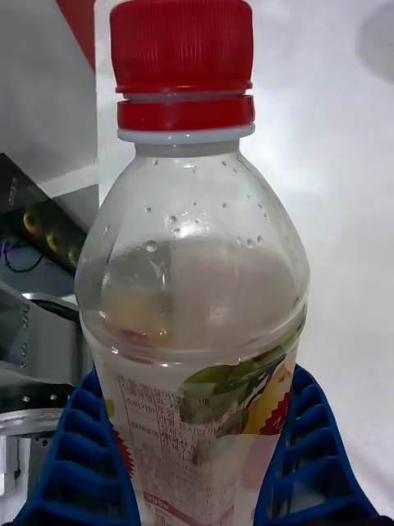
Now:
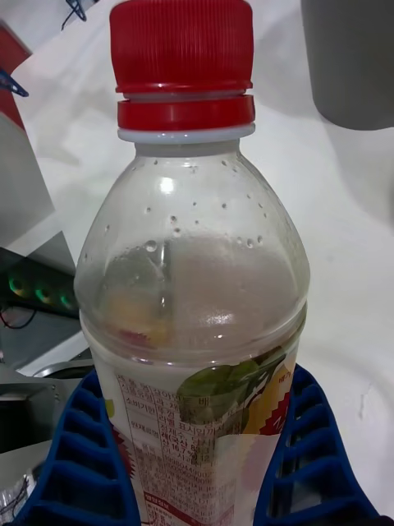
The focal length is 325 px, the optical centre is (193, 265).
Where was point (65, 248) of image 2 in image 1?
[91, 204]
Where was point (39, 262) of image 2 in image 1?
[61, 209]
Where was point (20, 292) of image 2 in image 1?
[32, 229]
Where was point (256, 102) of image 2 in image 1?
[362, 64]
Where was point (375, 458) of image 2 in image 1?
out of view
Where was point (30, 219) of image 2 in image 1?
[68, 163]
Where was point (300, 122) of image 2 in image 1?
out of view
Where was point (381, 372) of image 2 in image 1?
out of view
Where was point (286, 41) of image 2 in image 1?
out of view
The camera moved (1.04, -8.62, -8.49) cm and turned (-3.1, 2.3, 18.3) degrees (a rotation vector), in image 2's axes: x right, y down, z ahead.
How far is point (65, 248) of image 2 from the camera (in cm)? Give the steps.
In image 1: (91, 204)
Lens distortion: small
Without the rotation = (91, 204) rotated by (3.1, -2.3, -18.3) degrees = (58, 223)
Shift in y = 223 - 248 = -25 px
Pixels from centre = 223 - 265 = -42 px
Depth = (focal length * move down - pixels from centre * move ahead) / shift = (325 * (-8.62) - (-42) * (-8.49)) / (-25) = (-2801.5 - 356.58) / (-25) = -3158.08 / (-25) = 126.3 cm
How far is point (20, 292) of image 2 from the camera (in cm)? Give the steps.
In image 1: (32, 229)
Lens distortion: small
Without the rotation = (32, 229) rotated by (3.1, -2.3, -18.3) degrees = (9, 266)
Shift in y = 266 - 292 = -26 px
Pixels from centre = 266 - 265 = 1 px
Depth = (focal length * move down - pixels from centre * move ahead) / shift = (325 * (-8.62) - 1 * (-8.49)) / (-26) = (-2801.5 - (-8.49)) / (-26) = -2793.01 / (-26) = 107.4 cm
